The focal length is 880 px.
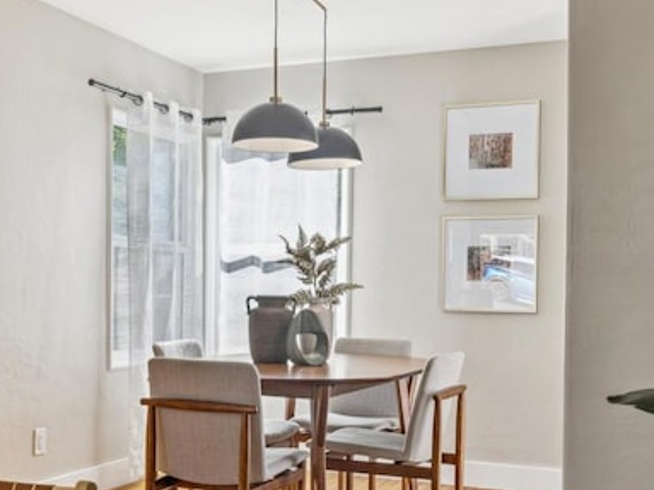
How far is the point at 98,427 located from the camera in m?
4.80

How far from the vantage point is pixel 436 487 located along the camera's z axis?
356 centimetres

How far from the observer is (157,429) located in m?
3.24

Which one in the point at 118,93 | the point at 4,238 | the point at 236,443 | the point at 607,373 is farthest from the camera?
the point at 118,93

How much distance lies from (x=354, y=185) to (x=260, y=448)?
102 inches

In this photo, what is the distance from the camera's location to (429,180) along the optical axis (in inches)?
208

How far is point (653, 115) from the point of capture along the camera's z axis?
235 cm

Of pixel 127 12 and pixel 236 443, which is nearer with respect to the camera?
pixel 236 443

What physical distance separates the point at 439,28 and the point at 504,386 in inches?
80.5

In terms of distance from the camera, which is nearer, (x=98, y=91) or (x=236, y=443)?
(x=236, y=443)

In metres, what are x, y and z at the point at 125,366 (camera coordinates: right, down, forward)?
(-1.16, 0.70, 4.99)

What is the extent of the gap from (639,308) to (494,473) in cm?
296

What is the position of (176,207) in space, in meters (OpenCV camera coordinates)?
(-0.91, -0.23, 5.32)

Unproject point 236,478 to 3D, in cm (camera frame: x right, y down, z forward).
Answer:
(-33, 84, 313)

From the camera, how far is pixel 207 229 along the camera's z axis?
576 centimetres

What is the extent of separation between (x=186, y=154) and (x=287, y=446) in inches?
83.9

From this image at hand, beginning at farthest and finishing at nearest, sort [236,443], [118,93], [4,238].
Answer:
[118,93] > [4,238] > [236,443]

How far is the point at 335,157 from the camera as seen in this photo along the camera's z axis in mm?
4197

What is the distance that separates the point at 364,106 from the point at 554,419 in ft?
7.13

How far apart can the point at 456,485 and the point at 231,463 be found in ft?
3.89

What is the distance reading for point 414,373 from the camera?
367cm

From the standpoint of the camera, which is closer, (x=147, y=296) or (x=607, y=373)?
(x=607, y=373)

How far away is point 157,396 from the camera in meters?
3.22
